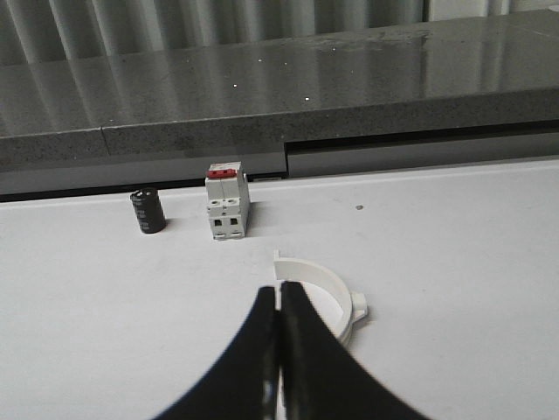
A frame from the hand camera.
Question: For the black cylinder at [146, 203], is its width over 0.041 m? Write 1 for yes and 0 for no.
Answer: 0

